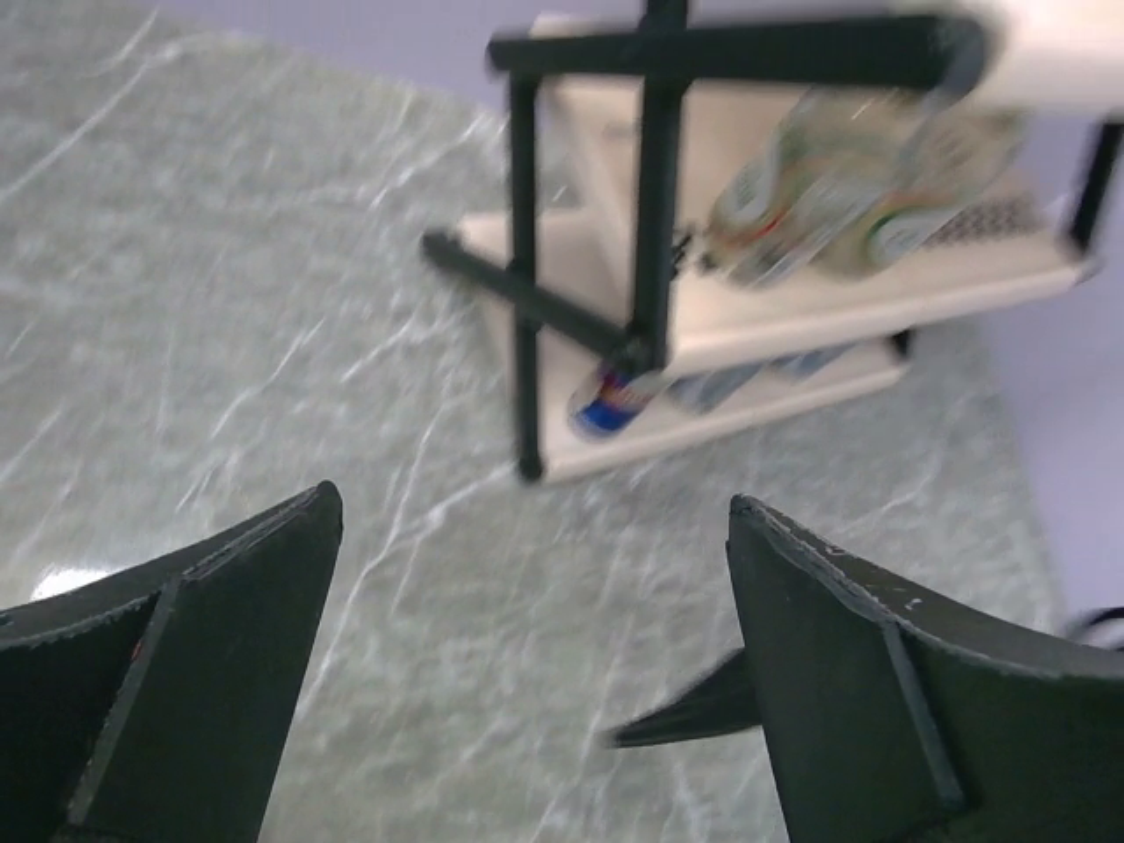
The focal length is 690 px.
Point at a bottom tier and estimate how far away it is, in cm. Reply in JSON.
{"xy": [571, 267], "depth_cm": 64.1}
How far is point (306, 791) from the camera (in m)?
0.43
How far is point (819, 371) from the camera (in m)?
0.71
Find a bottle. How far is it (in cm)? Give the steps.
Position in the image: (826, 171)
Edge pixels: (768, 146), (855, 219)
Span in the image = √((855 − 768)² + (219 − 146)²) = 114 px
True span ≈ 6.1 cm
Depth = focal length × true span ÷ span in the image = 690 × 6.1 ÷ 114 = 36.9 cm
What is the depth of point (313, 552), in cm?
13.4
